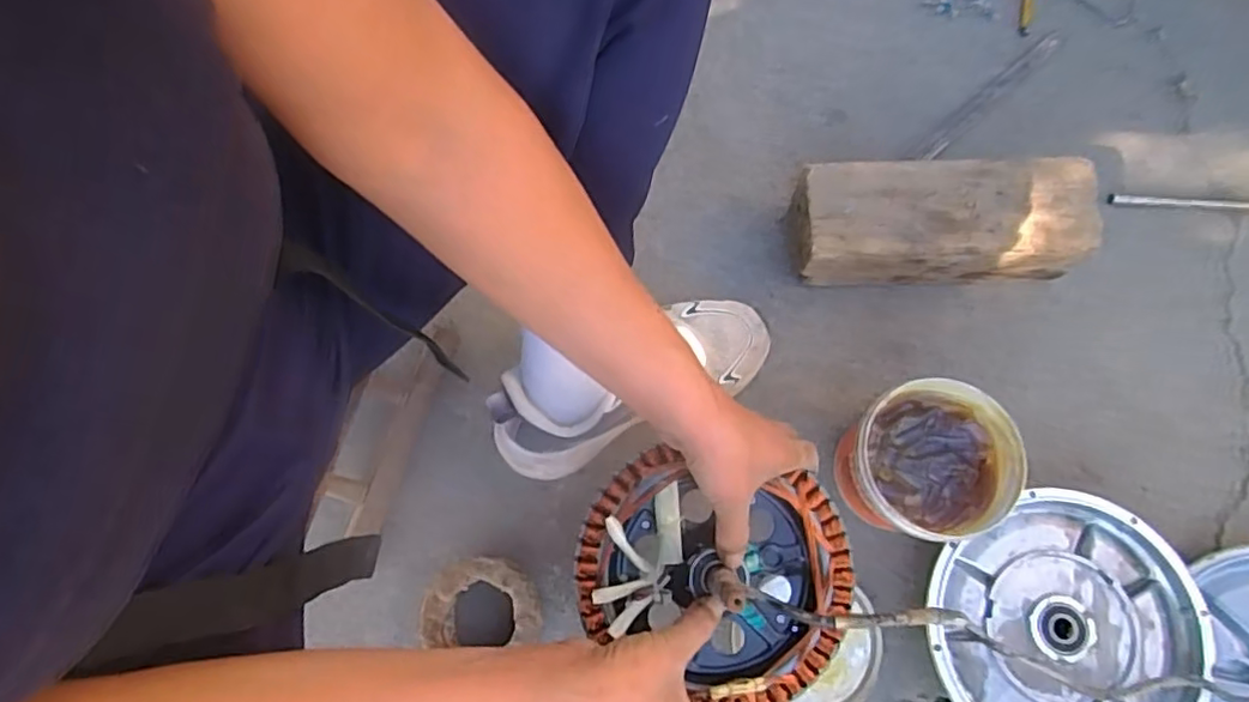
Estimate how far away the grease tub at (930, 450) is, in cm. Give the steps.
Edge pixels: (834, 461), (1028, 461)
True size ~ 16.6 cm
Apparent size = 1028 - 834 = 194 px
Focal length ~ 700 px
Depth = focal length * true size / apparent size = 700 * 16.6 / 194 = 59.9 cm
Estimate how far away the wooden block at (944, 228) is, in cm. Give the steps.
Edge pixels: (786, 224), (1101, 218)
True size ~ 30.0 cm
Apparent size = sqrt((1101 - 786)**2 + (224 - 218)**2) = 315 px
Depth = focal length * true size / apparent size = 700 * 30.0 / 315 = 66.7 cm
